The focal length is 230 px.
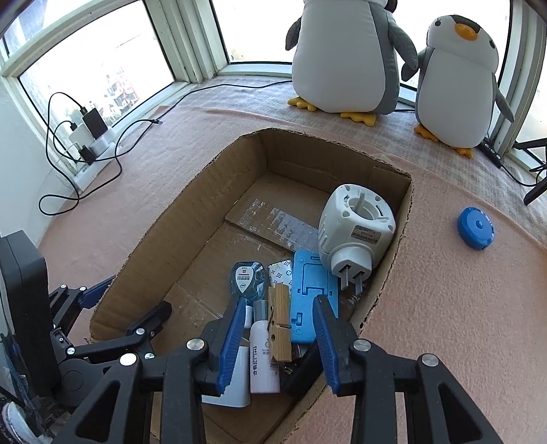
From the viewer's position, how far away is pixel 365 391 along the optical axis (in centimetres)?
4.9

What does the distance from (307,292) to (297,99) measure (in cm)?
32.8

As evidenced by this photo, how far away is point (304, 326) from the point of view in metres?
0.15

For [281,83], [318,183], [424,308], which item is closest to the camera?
[424,308]

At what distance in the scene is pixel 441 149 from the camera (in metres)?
0.26

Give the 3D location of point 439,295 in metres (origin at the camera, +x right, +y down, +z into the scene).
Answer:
(0.149, 0.063, 0.159)

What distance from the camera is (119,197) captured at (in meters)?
0.31

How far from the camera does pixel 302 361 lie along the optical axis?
0.432 ft

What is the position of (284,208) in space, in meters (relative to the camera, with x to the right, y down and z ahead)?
(0.011, -0.014, 0.231)

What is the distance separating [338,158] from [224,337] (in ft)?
0.57

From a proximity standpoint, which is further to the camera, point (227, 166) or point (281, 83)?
point (281, 83)

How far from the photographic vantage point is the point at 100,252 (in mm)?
255

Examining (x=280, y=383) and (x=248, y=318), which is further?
(x=248, y=318)

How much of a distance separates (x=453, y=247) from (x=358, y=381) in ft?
0.65

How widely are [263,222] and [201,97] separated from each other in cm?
40.9

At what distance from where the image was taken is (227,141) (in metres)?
0.33

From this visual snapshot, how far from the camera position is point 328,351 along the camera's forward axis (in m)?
0.07
